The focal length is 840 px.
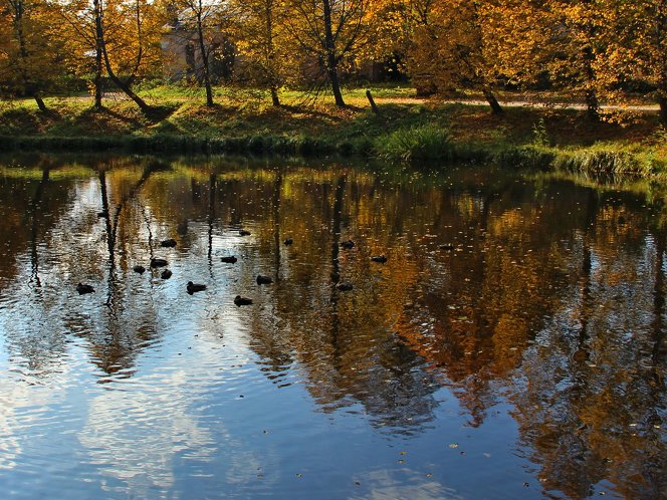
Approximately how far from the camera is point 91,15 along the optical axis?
4364 cm

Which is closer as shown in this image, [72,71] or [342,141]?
[342,141]

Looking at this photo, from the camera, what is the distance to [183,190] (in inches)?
1086

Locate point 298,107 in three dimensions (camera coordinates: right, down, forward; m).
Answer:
(-1.75, -7.13, 41.70)

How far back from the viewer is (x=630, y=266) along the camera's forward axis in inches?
689

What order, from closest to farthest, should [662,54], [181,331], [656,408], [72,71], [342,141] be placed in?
1. [656,408]
2. [181,331]
3. [662,54]
4. [342,141]
5. [72,71]

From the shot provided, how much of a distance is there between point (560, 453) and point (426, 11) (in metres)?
31.8

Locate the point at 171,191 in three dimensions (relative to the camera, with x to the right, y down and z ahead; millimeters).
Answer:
(-5373, -1946, 27369)

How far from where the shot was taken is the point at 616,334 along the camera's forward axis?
1312cm

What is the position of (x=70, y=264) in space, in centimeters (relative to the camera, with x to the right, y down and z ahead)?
(-549, 31, 1718)

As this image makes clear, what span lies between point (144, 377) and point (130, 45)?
120 feet

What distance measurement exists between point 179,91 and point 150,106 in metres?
4.88

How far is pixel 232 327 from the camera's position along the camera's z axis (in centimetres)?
1329

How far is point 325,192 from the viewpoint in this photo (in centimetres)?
2709

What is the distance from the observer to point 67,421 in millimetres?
9689

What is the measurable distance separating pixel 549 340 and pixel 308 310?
3.84 m

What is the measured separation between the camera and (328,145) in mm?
36988

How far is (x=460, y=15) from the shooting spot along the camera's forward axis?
3652 centimetres

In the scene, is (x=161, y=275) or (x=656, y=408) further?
(x=161, y=275)

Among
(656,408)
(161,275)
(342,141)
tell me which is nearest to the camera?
(656,408)

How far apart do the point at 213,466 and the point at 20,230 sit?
13.9 metres

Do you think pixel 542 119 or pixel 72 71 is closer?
pixel 542 119

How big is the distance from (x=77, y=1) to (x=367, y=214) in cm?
2739
